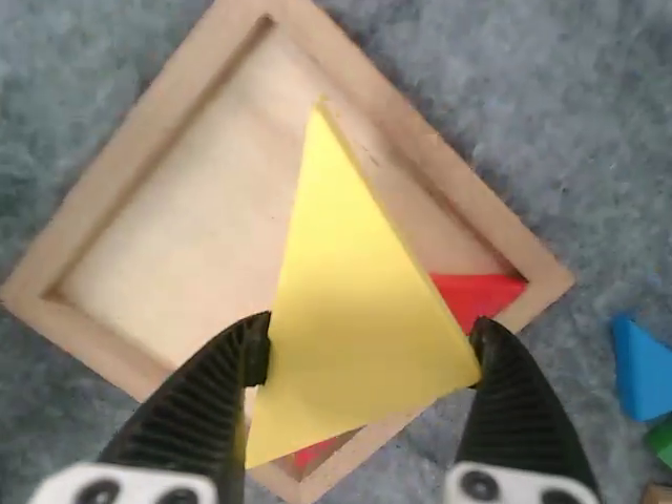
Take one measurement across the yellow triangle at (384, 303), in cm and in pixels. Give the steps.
Physical span ≈ 4.1 cm
Opposite edges: (279, 284), (451, 316)
Span in pixels = √((451 − 279)² + (316 − 284)²) = 175 px
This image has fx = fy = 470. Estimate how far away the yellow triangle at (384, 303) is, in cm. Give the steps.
Depth = focal length × physical span ÷ span in pixels = 470 × 4.1 ÷ 175 = 11.0 cm
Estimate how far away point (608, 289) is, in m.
0.150
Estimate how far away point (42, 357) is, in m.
0.156
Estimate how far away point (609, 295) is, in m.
0.151
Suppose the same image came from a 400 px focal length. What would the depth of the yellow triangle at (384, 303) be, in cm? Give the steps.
Depth = focal length × physical span ÷ span in pixels = 400 × 4.1 ÷ 175 = 9.4 cm
